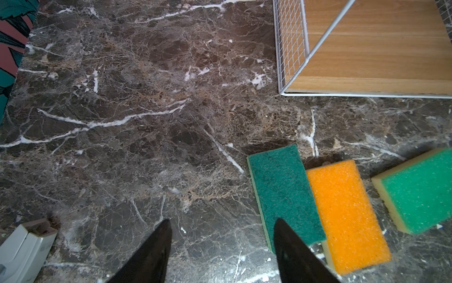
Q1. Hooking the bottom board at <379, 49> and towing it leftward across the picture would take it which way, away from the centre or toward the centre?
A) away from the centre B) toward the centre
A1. B

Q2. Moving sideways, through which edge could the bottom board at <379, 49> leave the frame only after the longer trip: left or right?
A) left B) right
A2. A

